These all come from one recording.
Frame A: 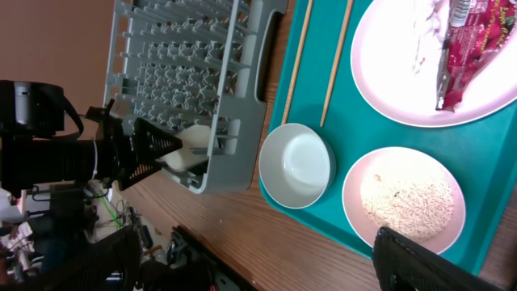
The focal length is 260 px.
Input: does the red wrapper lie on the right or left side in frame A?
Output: Right.
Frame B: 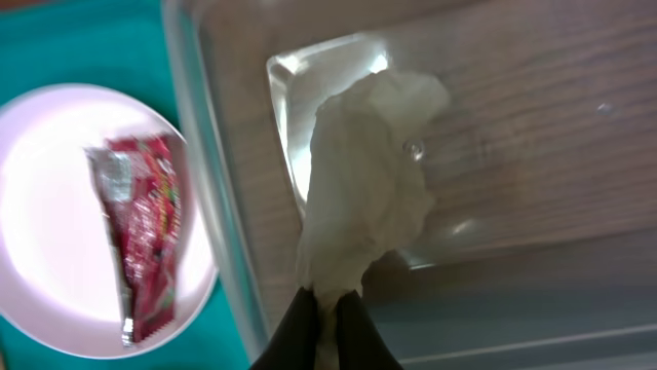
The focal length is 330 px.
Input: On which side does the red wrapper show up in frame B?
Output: Left.
